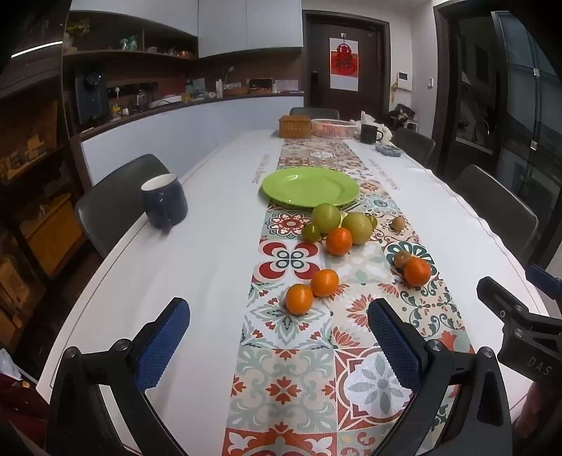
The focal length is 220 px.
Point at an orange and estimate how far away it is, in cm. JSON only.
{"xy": [325, 282], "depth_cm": 24.2}
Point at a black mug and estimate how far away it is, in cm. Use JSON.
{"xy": [164, 201], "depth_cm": 34.7}
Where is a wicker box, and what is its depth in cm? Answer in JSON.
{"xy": [291, 125], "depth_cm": 94.6}
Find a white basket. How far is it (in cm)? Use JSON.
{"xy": [322, 127], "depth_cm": 98.9}
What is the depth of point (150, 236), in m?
0.368
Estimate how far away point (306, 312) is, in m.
0.228
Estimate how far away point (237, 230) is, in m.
0.372
